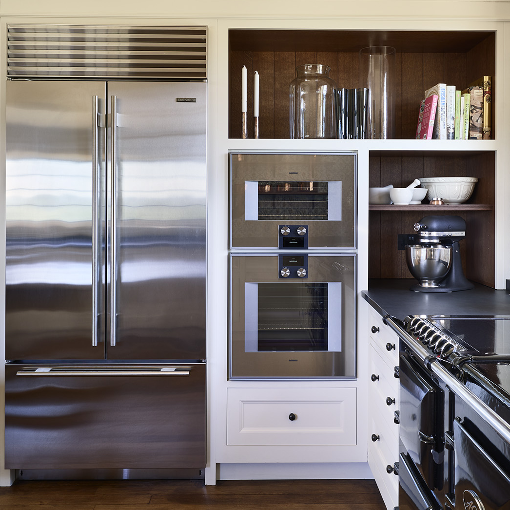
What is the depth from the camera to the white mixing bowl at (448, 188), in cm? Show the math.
Edges: (420, 183), (476, 183)
True span across the line of sight ≈ 26.7 cm
Apparent span = 476 - 420 = 56 px
Focal length ≈ 630 px
Depth = focal length × true span / apparent span = 630 × 26.7 / 56 = 300.4 cm
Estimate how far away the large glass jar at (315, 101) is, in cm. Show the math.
Edges: (312, 63), (313, 138)
True span across the line of sight ≈ 35.5 cm
Apparent span = √((313 - 312)² + (138 - 63)²) = 75 px
Depth = focal length × true span / apparent span = 630 × 35.5 / 75 = 298.2 cm
